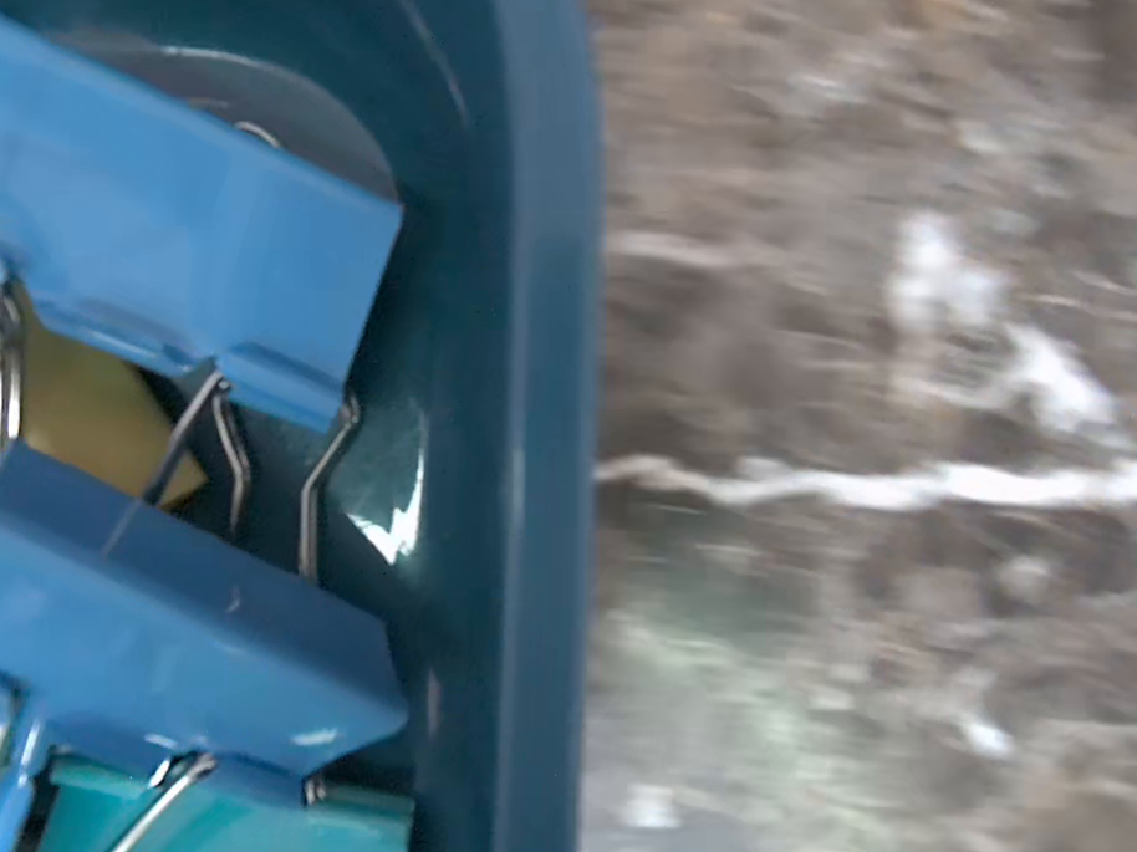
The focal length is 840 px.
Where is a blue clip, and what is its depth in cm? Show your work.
Position in the image: (187, 248)
Edges: (74, 336), (184, 105)
Size in the image = √((184 - 74)² + (336 - 105)²) = 256 px
Actual size ≈ 2.9 cm
Depth = focal length · actual size / size in the image = 840 · 2.9 / 256 = 9.5 cm
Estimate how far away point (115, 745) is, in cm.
10.4
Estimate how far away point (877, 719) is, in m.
0.140
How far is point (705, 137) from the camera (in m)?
0.126
